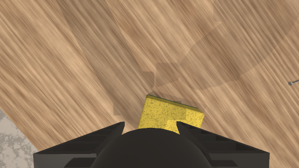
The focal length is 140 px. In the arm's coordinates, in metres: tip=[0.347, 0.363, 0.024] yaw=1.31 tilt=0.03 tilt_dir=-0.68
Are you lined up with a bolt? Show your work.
Bolt: at (292, 83)
Where the gripper would land: (151, 104)
Offset right in the image ≈ 0.279 m
Offset up in the image ≈ 0.034 m
Image right, in the arm's axes = (cos(yaw), sin(yaw)) = (cos(1.31), sin(1.31)) = (0.258, 0.966)
Image up, in the arm's axes = (-sin(yaw), cos(yaw)) = (-0.966, 0.258)
Move = offset right × image right + offset up × image up = 0.279 × (0.258, 0.966) + 0.034 × (-0.966, 0.258) = (0.039, 0.278) m
New position = tip + move = (0.347, 0.363) + (0.039, 0.278) = (0.386, 0.641) m
Distance to move = √(0.039² + 0.278²) = 0.281 m
Lined up (within 0.02 m)? 0.281 ≥ 0.02, so no
